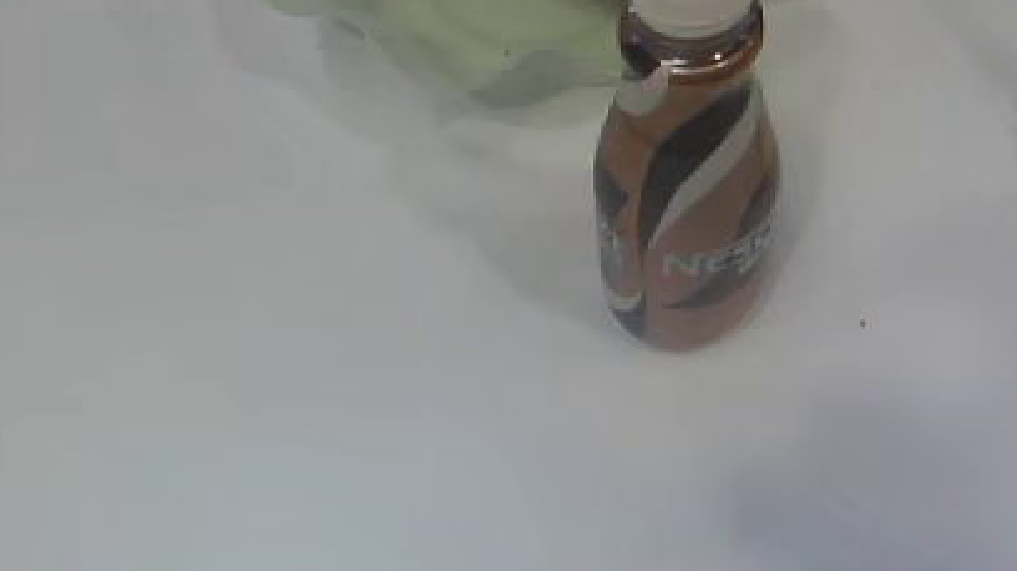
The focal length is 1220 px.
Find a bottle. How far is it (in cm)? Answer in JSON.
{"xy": [686, 160], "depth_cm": 33.5}
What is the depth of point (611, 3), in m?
0.489
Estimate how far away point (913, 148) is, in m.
0.457
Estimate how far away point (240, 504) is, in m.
0.419
